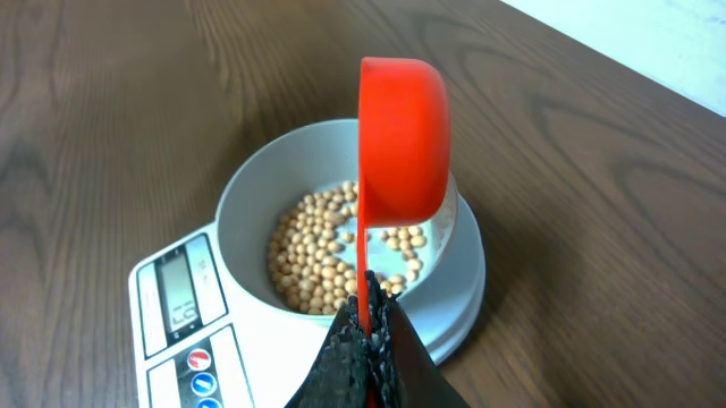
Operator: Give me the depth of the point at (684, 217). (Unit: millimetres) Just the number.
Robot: 247
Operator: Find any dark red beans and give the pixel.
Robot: Not in the image.
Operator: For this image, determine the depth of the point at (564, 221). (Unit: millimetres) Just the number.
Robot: 255
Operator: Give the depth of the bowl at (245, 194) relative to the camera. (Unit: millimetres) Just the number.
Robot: 202
